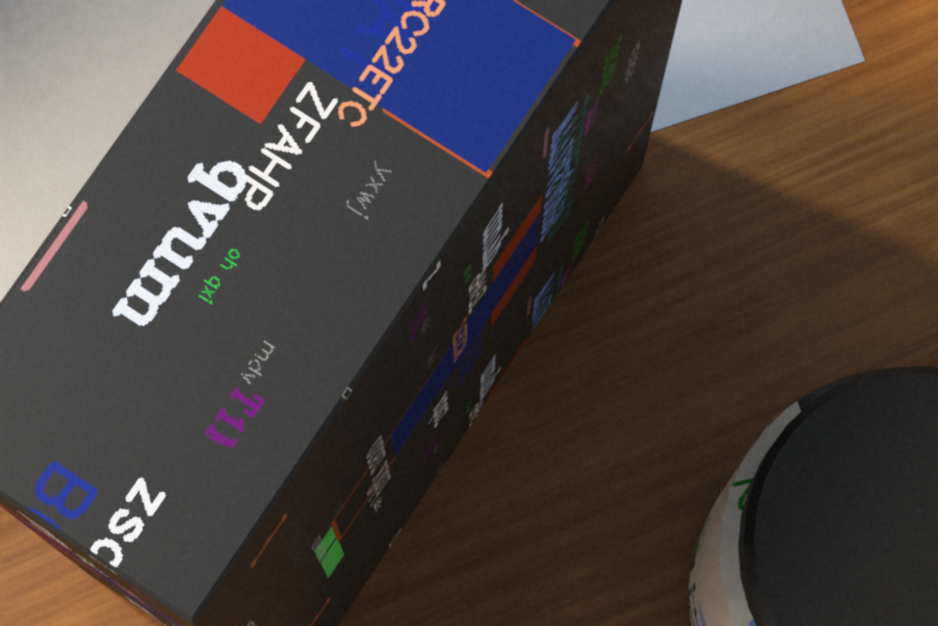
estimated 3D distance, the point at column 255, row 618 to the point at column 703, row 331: 8 inches
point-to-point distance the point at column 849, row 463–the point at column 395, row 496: 4 inches
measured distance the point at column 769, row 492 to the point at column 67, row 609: 8 inches
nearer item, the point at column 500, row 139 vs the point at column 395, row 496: the point at column 500, row 139
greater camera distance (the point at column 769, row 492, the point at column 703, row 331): the point at column 703, row 331
